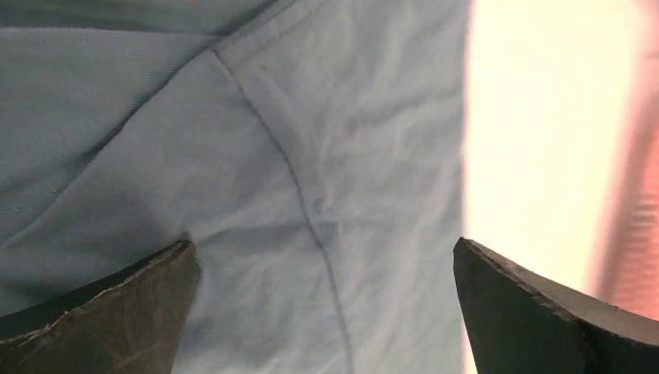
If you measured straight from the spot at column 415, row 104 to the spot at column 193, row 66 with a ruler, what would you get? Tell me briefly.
I get 4 inches.
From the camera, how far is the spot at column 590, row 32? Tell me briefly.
About 12 inches.
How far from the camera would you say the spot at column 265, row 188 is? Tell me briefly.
The spot at column 265, row 188 sits about 7 inches away.
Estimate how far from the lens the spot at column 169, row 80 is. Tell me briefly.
6 inches from the camera.
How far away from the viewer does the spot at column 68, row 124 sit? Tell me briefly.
Estimated at 5 inches.
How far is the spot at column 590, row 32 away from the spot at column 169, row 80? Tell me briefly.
Estimated: 11 inches.
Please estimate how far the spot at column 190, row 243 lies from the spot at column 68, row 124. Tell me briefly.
Just about 2 inches.
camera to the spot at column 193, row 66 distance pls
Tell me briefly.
The spot at column 193, row 66 sits about 6 inches away.
